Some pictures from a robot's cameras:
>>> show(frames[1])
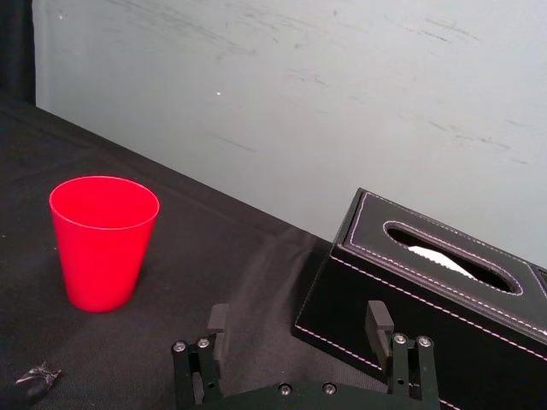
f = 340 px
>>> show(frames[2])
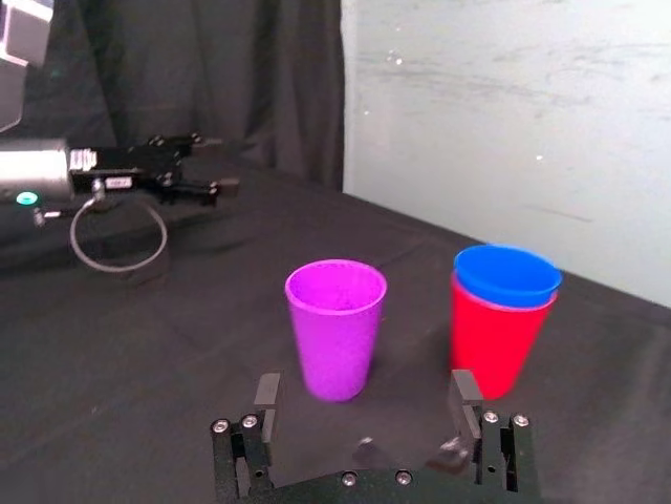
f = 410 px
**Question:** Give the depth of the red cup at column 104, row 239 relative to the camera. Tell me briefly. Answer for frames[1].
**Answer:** Roughly 19.5cm.

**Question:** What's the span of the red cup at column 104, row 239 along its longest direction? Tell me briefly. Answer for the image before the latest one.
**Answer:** around 9.4cm

